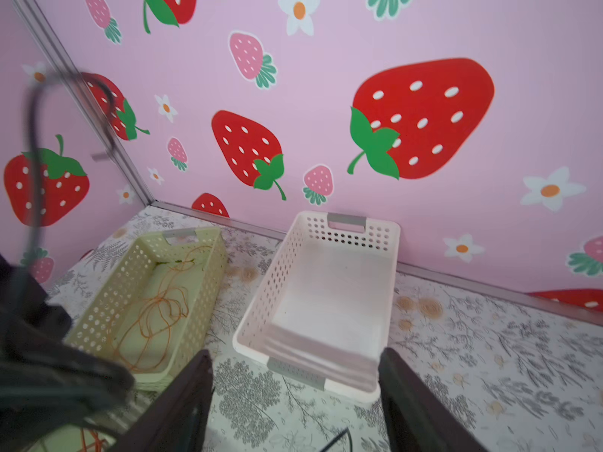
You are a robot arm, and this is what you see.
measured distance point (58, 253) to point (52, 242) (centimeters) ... 3.5
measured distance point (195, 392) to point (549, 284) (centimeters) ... 56.8
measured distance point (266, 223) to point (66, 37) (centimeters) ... 62.3
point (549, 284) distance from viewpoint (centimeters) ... 43.2
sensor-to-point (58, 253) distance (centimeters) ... 68.0
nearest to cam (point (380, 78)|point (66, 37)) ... point (380, 78)
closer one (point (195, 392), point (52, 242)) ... point (195, 392)
